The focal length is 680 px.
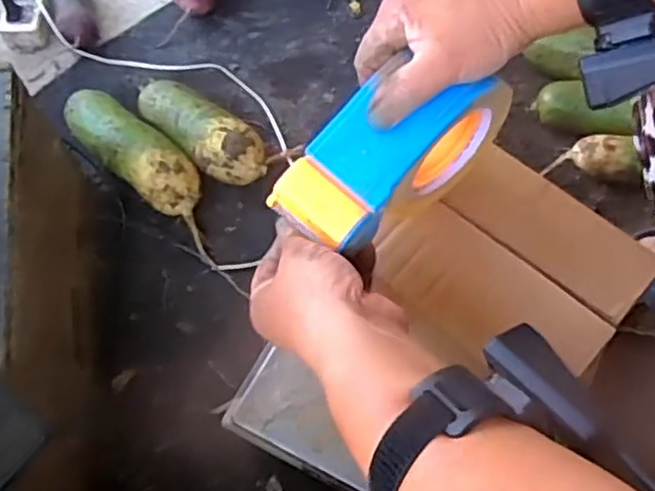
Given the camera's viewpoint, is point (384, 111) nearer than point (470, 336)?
Yes

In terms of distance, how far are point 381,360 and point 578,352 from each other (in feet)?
0.599

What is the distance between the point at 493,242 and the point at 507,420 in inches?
8.21

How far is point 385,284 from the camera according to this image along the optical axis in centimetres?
49.0

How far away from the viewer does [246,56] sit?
0.952 m

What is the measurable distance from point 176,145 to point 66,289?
8.84 inches

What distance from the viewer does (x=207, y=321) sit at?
77.9 cm

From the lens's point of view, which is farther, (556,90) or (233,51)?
(233,51)

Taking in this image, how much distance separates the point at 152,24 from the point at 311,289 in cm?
74.1

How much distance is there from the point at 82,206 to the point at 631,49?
0.601m

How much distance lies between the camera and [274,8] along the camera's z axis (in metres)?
0.989

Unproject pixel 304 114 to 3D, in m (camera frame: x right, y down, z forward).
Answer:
(-0.031, -0.174, 0.911)

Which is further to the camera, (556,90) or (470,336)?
(556,90)

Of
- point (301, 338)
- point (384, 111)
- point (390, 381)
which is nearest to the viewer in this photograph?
point (390, 381)

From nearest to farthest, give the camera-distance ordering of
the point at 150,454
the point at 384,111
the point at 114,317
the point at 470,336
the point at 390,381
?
the point at 390,381, the point at 384,111, the point at 470,336, the point at 150,454, the point at 114,317

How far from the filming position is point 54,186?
0.738m

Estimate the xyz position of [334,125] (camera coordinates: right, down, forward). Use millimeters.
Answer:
(4, -74, 422)

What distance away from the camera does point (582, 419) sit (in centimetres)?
30.9

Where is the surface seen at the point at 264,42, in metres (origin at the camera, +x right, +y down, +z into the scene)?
(-0.088, -0.285, 0.963)

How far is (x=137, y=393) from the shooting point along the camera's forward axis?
731 mm

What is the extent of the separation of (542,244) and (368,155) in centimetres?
16.2

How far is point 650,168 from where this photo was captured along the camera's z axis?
0.472m

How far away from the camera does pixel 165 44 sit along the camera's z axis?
37.94 inches
